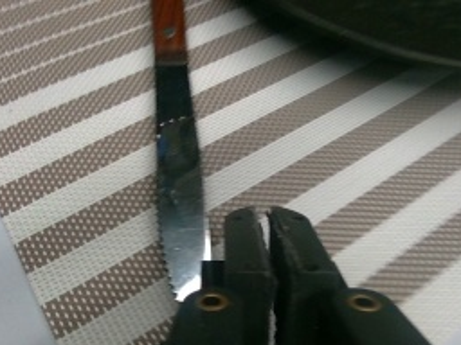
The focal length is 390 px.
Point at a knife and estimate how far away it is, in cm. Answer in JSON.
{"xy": [184, 236], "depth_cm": 11.9}
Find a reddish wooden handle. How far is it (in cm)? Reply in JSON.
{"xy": [168, 18], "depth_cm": 16.0}
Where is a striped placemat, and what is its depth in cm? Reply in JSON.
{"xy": [440, 166], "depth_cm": 13.8}
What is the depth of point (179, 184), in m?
0.127
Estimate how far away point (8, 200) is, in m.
0.126
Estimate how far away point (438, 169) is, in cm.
13.7
